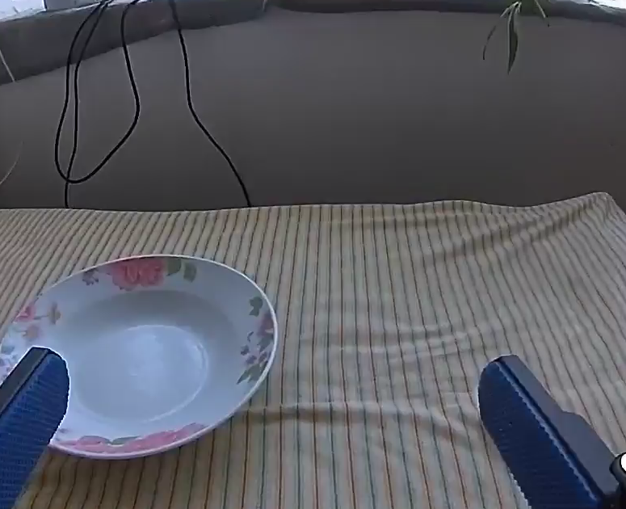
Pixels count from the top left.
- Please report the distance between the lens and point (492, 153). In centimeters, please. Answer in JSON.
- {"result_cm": 57.6}
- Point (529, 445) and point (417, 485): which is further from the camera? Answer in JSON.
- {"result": "point (417, 485)"}
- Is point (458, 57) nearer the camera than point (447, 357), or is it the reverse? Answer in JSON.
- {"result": "point (447, 357)"}
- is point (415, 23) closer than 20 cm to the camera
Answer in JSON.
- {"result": false}
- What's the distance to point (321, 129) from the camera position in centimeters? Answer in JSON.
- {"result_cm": 56.5}
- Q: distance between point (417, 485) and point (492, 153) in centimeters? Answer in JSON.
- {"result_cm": 45.1}
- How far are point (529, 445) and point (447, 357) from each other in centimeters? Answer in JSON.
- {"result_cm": 22.9}
